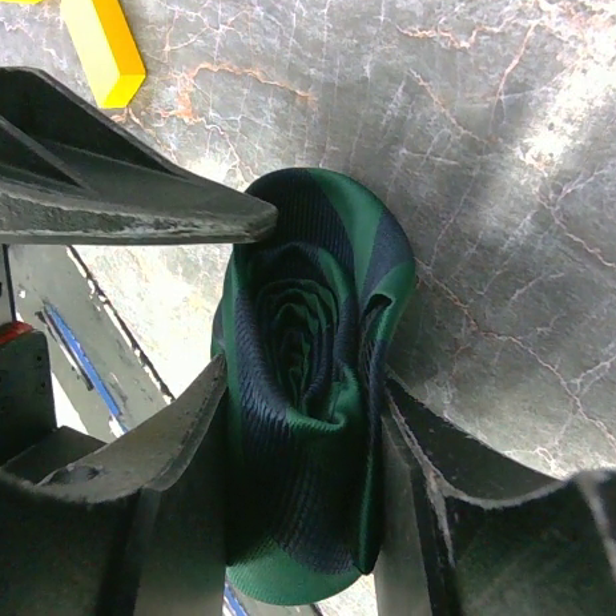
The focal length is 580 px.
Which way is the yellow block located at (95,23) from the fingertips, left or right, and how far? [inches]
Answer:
Left 3.3 in.
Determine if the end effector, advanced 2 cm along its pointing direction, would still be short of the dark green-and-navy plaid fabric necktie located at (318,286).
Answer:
Nope.
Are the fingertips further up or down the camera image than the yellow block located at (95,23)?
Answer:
Down.
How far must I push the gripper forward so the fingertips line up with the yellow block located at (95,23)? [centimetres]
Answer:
15.0 cm.
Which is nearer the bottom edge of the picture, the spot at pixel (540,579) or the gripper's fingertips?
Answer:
The spot at pixel (540,579).
